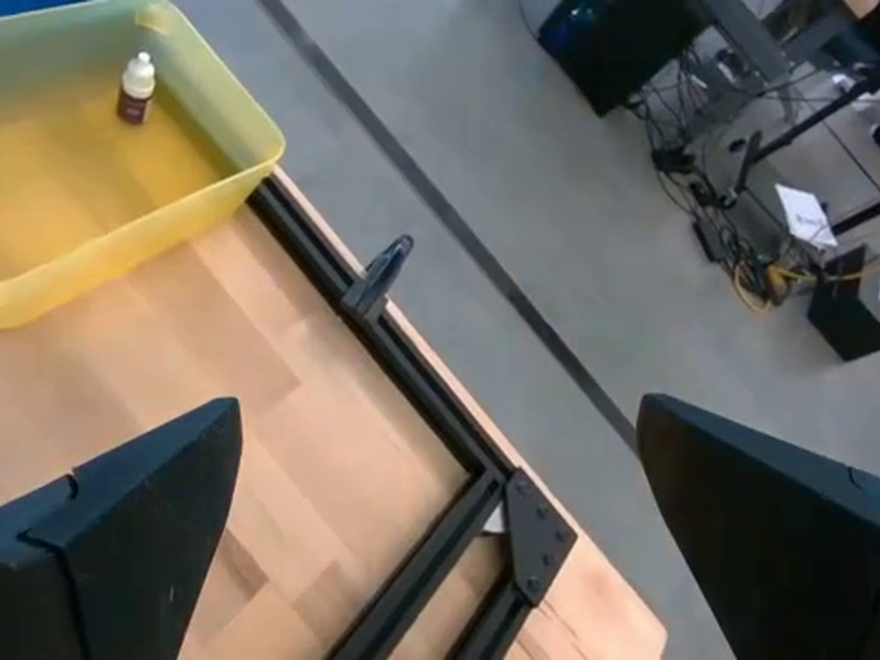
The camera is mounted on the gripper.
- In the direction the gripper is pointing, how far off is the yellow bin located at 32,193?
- I'd say 9.2 inches.
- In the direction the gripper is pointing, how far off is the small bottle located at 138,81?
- I'd say 11.1 inches.
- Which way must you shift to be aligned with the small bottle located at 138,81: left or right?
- Easy: left.
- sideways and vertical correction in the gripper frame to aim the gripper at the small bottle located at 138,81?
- Move 6.4 inches to the left and 2.7 inches up.
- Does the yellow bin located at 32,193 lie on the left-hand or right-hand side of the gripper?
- Left for the yellow bin located at 32,193.
